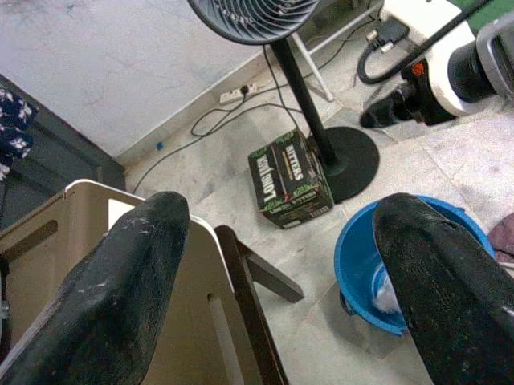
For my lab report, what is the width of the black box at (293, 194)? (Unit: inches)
Probably around 7.9 inches.

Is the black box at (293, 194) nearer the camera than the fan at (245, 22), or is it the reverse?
The fan.

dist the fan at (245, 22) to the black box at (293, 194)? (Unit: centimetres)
It comes to 46.5 centimetres.

